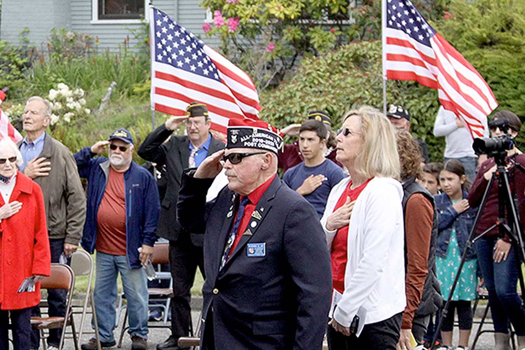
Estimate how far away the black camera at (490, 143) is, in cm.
1152.7
